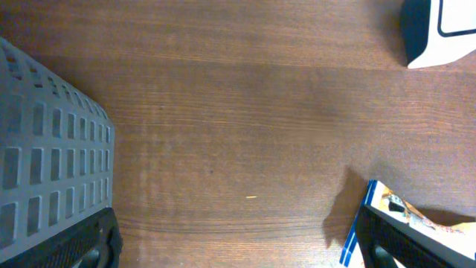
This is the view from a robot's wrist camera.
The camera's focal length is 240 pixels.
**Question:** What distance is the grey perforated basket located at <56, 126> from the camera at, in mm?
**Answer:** 202

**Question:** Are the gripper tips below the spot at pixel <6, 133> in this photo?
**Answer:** yes

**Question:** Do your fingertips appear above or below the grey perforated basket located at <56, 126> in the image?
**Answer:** below

